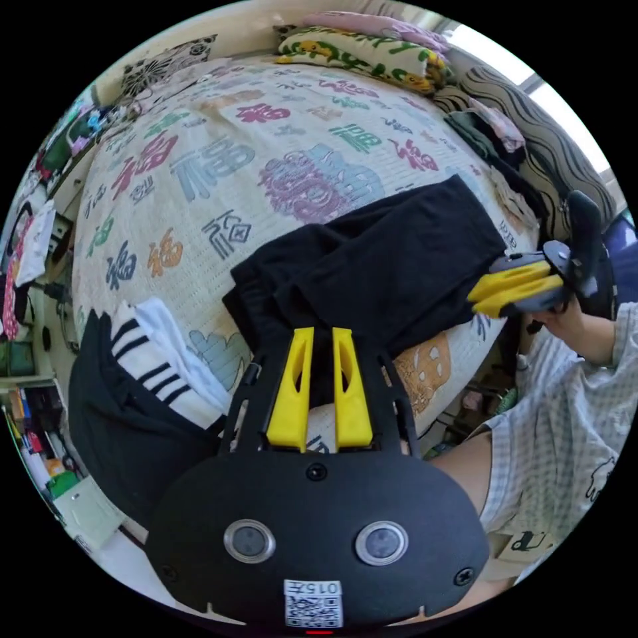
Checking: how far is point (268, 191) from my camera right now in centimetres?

20.3

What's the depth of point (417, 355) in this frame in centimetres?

21.8

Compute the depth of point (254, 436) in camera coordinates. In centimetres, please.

5.9

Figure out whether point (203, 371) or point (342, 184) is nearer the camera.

point (203, 371)

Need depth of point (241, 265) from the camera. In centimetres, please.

17.9

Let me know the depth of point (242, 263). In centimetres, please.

17.9

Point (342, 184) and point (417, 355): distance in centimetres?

25.6

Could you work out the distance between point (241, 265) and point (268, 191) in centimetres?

11.7

